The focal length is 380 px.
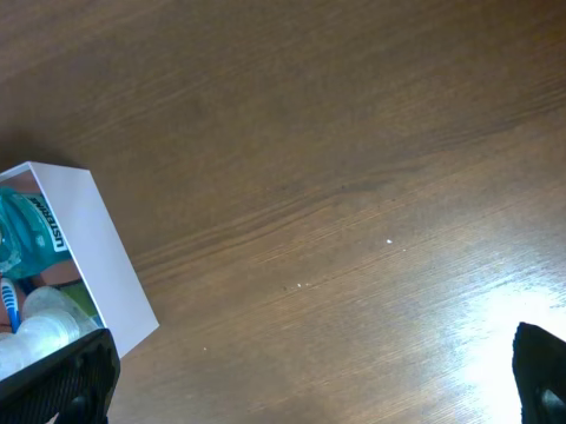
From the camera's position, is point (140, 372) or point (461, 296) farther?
point (140, 372)

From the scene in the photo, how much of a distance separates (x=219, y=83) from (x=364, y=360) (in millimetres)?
345

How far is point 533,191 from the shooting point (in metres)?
0.40

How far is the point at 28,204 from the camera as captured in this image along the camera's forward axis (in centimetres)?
32.5

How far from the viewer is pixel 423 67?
0.41 m

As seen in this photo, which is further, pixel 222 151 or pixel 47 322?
pixel 222 151

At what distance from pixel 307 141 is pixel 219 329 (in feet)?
0.75

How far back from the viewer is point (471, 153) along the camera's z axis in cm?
40.4

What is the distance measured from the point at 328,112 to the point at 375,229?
137mm

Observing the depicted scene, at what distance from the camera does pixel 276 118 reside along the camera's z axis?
1.370 ft

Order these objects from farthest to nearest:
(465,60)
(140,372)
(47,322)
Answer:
(140,372) > (465,60) > (47,322)

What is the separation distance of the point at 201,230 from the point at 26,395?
36.1 cm

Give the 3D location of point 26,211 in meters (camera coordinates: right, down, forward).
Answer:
(-0.207, 0.000, 0.317)

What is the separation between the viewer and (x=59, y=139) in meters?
0.43

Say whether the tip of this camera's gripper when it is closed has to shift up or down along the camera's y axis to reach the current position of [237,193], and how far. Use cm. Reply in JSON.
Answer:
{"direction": "up", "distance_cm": 5.5}

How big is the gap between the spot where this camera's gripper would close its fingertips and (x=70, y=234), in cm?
32.0

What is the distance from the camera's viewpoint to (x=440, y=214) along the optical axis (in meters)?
0.41

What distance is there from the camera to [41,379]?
0.236 feet

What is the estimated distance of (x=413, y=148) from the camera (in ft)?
1.34

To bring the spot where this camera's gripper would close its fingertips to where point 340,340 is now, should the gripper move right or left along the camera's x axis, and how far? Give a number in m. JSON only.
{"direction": "right", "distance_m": 0.059}

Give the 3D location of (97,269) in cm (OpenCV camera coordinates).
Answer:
(-17.3, 5.4, 36.5)

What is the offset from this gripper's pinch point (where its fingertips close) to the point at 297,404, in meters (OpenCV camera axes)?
(0.013, 0.180, 0.330)

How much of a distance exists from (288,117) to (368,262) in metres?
0.18

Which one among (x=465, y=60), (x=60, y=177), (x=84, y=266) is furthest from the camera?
(x=465, y=60)

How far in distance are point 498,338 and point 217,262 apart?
32.0 cm

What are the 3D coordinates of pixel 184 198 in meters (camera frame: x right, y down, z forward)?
(-0.108, -0.015, 0.426)
